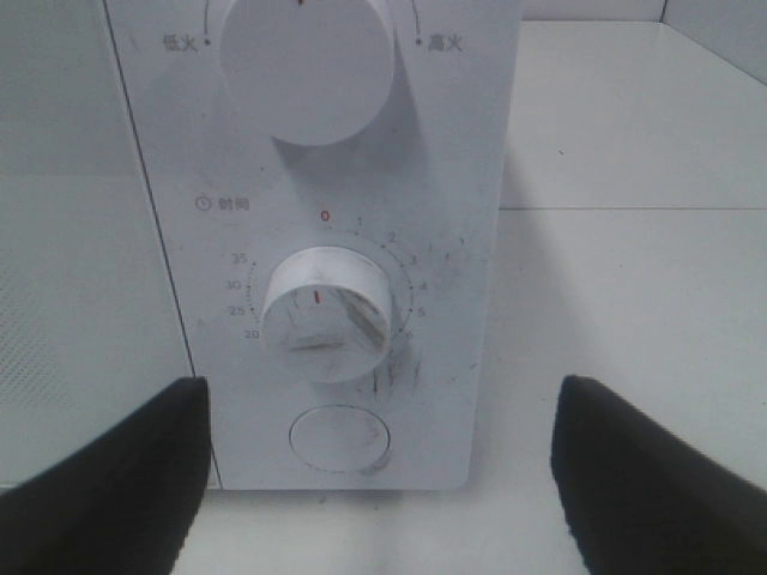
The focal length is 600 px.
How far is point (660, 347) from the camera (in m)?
0.323
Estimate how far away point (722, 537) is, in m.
0.068
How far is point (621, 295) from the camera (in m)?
0.362
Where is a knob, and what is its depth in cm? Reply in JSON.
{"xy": [307, 65], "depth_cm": 12.5}
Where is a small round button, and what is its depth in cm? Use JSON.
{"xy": [333, 437], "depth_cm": 21.2}
